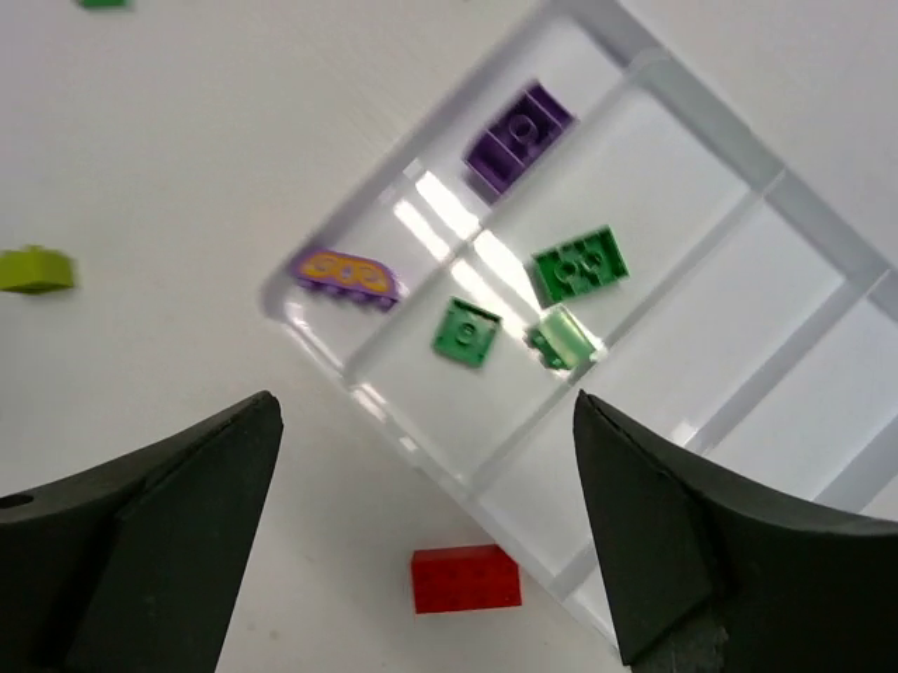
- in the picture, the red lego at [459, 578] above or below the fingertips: below
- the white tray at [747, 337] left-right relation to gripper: right
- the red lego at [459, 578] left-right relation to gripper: right
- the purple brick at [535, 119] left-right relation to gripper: right
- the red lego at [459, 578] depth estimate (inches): 12.8
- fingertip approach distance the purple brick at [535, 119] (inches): 8.3
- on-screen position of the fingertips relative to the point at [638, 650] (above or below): above
